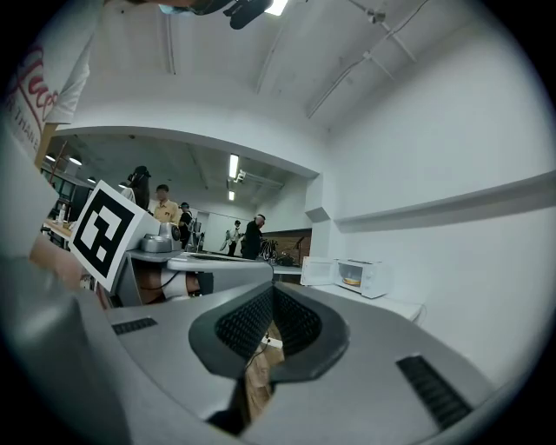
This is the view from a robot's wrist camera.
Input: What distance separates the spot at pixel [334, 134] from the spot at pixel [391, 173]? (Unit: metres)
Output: 1.37
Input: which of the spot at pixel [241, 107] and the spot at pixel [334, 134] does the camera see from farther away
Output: spot at pixel [334, 134]
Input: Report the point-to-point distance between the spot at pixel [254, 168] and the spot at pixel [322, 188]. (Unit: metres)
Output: 2.85
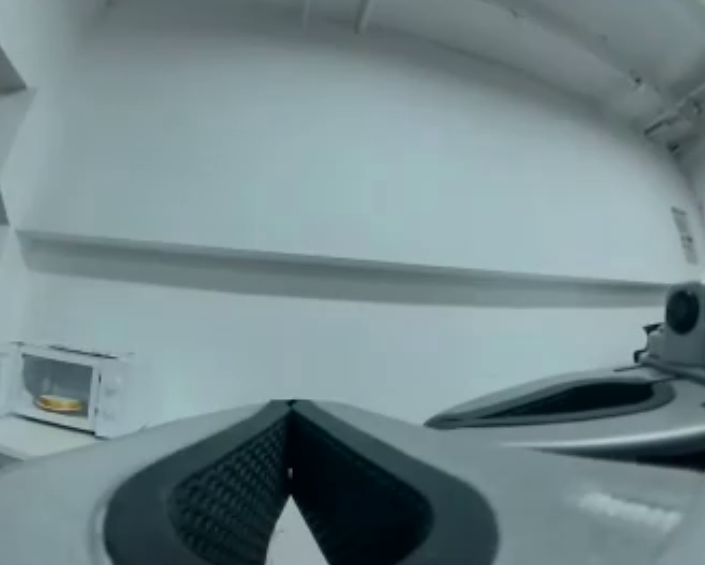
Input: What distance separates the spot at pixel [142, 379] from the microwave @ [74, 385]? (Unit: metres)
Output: 0.39
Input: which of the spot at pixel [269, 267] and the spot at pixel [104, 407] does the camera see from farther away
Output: spot at pixel [269, 267]
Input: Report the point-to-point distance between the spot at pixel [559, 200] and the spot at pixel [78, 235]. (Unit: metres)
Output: 2.63
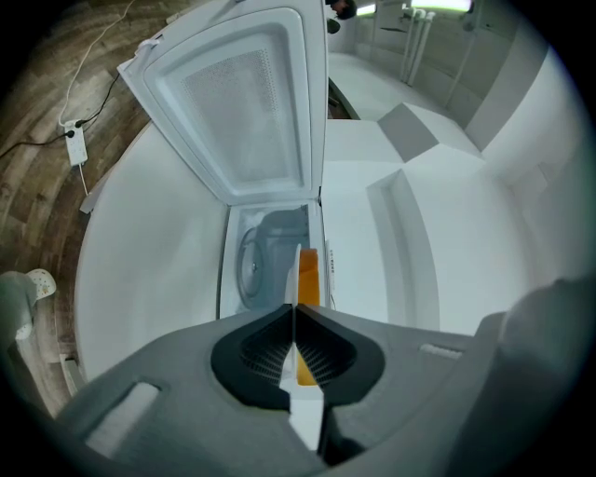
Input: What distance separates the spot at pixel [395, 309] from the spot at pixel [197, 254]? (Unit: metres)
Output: 0.78
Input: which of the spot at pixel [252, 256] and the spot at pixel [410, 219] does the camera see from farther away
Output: spot at pixel [410, 219]
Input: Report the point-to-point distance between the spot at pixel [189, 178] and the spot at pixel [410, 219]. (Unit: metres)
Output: 0.84
